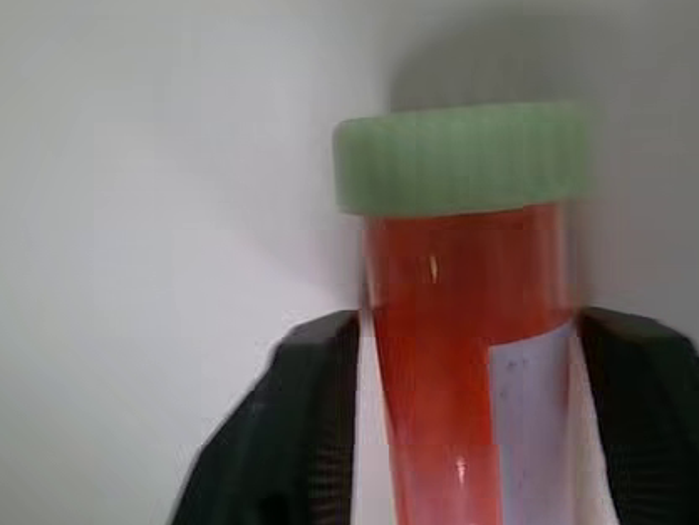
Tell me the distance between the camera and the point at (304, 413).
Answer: About 0.073m from the camera.
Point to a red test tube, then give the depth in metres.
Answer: (466, 361), 0.094m
